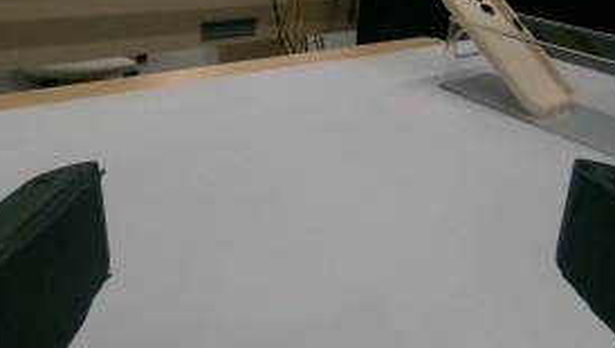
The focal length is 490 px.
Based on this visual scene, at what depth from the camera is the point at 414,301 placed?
23.9cm

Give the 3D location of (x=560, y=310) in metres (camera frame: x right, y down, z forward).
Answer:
(0.120, 0.065, 0.242)

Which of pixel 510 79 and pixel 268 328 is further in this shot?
pixel 510 79

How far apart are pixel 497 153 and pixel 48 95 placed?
0.42 m

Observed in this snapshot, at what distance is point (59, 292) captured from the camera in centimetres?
7.4

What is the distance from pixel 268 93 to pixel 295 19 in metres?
1.38

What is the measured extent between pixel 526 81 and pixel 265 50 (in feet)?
4.63

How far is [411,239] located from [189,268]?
0.12 metres

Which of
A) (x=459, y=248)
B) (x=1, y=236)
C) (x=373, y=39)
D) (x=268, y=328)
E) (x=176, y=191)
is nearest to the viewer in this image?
(x=1, y=236)

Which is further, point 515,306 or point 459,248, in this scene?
point 459,248

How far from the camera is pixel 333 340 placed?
0.699 feet

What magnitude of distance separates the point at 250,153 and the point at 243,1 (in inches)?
54.43

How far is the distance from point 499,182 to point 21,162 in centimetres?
32.8

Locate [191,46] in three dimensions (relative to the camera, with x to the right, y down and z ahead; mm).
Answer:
(-383, -423, 1572)

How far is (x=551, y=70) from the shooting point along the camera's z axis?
458 millimetres

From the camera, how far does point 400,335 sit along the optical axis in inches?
8.64

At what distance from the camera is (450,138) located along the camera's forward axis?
40.9cm

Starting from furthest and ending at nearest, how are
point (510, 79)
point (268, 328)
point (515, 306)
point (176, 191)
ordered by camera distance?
point (510, 79)
point (176, 191)
point (515, 306)
point (268, 328)

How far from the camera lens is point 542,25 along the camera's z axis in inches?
19.86

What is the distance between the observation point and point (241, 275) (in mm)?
244

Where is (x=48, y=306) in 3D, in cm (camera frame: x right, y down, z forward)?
(-3.9, 2.0, 7.1)

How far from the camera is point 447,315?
0.23 metres

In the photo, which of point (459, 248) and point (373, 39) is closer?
point (459, 248)
